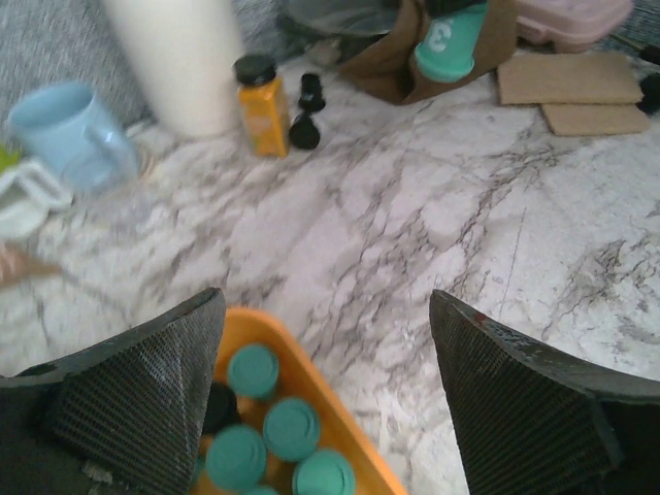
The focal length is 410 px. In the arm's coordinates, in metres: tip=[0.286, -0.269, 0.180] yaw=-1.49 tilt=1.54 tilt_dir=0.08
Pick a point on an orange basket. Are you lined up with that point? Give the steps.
Orange basket: at (249, 325)
Spot straight below the gripper: (333, 394)
Error right in the image ≈ -0.059 m
Error up in the image ≈ 0.052 m
Image right, in the arm's axes = (cos(yaw), sin(yaw)) = (cos(-1.49), sin(-1.49)) = (0.081, -0.997)
Image up, in the arm's axes = (-sin(yaw), cos(yaw)) = (0.997, 0.081)
Move = error right × image right + error up × image up = -0.059 × (0.081, -0.997) + 0.052 × (0.997, 0.081) = (0.047, 0.063) m
New position = tip + move = (0.286, -0.269) + (0.047, 0.063) = (0.333, -0.206) m
Distance to move = √(0.047² + 0.063²) = 0.079 m
Lined up (within 0.02 m)? 0.079 ≥ 0.02, so no
